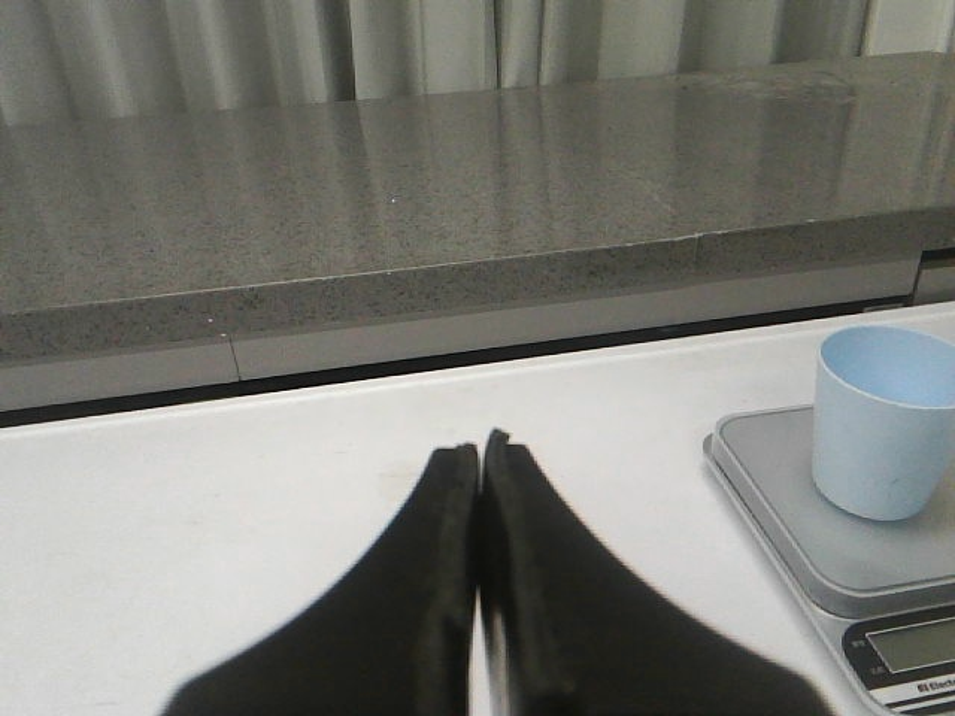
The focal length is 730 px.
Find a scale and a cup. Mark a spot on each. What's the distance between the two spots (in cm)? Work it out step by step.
Scale: pixel (873, 582), depth ~ 35.9 cm
Cup: pixel (884, 413), depth ~ 34.7 cm
Offset in the image plane ~ 8.3 cm
Depth offset = 35.9 - 34.7 = 1.2 cm
Distance = sqrt(offset in the image plane**2 + depth offset**2) = sqrt(8.3**2 + 1.2**2) = 8.4 cm
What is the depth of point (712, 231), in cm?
58.5
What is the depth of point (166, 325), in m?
0.542
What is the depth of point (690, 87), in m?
1.061
